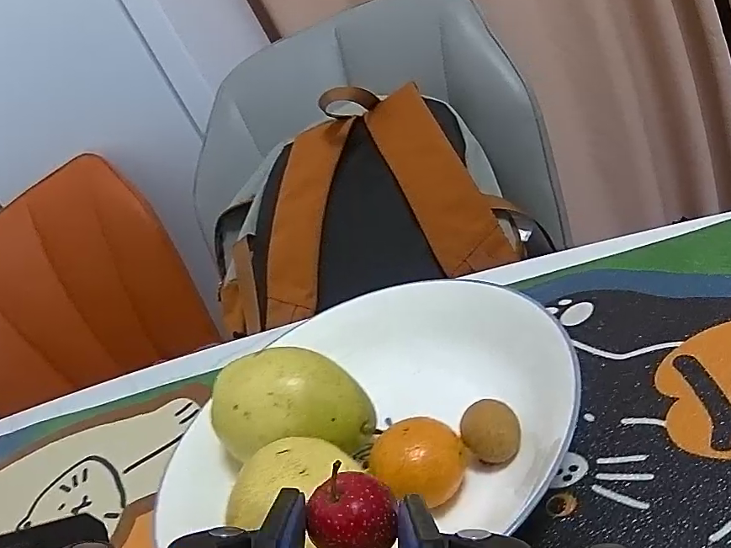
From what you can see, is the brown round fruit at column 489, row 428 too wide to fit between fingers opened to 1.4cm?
yes
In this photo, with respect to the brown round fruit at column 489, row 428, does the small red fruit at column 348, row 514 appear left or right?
left
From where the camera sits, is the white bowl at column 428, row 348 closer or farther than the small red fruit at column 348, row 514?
farther
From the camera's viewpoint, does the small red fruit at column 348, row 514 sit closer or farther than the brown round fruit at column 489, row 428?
closer
